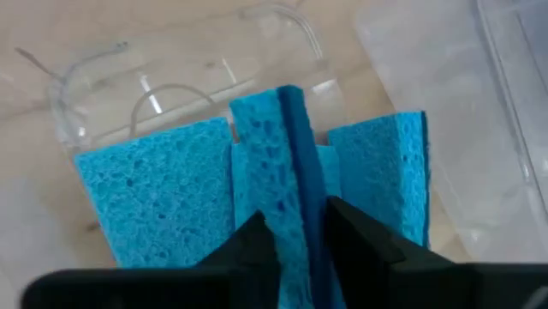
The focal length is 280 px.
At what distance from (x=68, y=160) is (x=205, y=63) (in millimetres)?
80

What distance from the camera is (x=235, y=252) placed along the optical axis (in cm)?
6.4

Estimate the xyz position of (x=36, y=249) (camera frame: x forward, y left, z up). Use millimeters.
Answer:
(121, 106, -40)

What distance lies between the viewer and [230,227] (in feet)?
0.372

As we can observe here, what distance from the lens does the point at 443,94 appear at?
20.8 cm

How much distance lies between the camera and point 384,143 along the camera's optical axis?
0.110 metres

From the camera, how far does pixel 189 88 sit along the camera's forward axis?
14.6 cm

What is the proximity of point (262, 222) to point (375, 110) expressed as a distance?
0.444 feet

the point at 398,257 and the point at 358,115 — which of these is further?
the point at 358,115

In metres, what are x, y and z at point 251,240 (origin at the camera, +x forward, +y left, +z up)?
(0.070, 0.006, -0.021)

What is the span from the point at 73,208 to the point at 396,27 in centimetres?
22.3

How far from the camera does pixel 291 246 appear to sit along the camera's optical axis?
8.2 cm

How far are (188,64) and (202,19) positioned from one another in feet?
0.087

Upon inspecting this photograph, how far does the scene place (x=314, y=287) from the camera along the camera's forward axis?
0.277ft

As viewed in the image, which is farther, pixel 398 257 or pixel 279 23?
pixel 279 23

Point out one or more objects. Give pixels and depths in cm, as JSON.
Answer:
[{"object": "flat blue rectangular sponge", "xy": [287, 185], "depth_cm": 8.1}]

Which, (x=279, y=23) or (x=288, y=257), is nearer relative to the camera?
(x=288, y=257)

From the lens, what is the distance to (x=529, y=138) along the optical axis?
242mm
